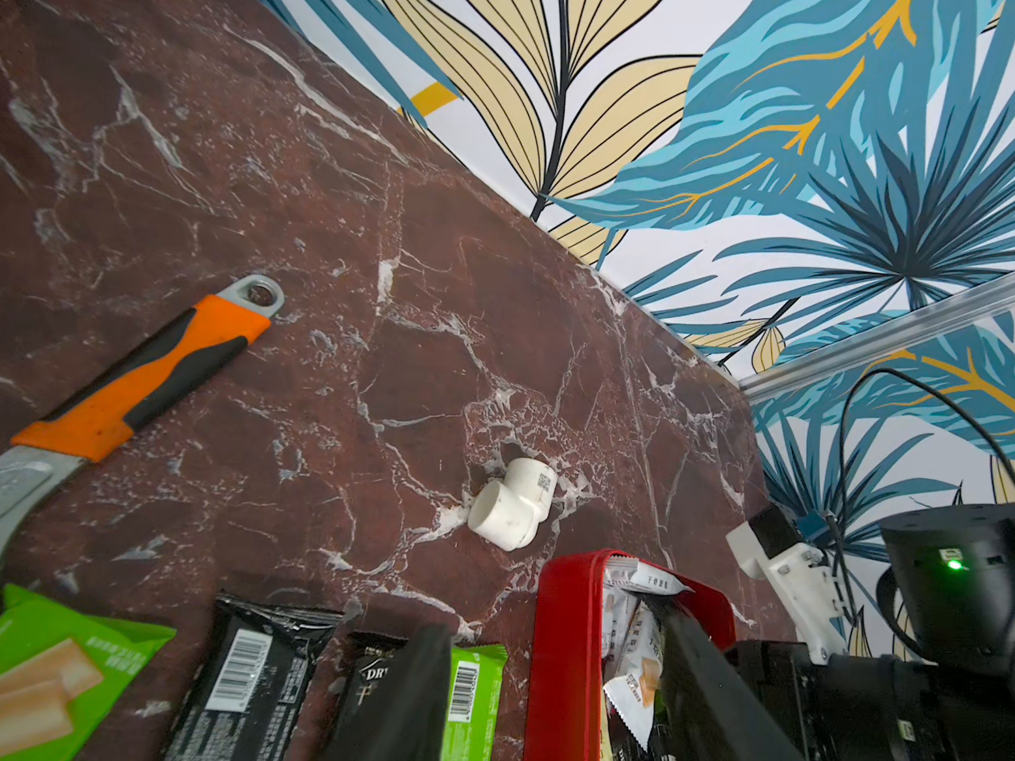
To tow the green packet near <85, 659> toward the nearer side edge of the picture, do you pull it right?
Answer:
no
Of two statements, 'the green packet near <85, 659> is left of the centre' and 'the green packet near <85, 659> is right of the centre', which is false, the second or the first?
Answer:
the second
